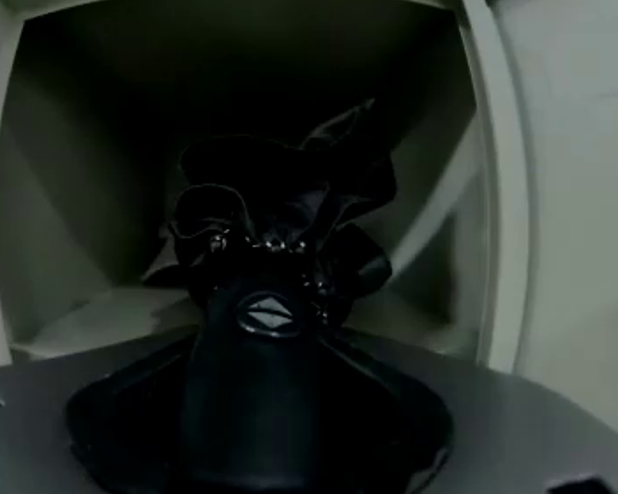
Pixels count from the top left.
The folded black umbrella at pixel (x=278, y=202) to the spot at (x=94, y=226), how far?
232 millimetres

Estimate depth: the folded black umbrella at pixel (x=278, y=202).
103 millimetres

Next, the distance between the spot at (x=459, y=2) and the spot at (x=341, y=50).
113 millimetres

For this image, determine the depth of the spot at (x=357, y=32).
163 millimetres

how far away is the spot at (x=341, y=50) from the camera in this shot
190 millimetres

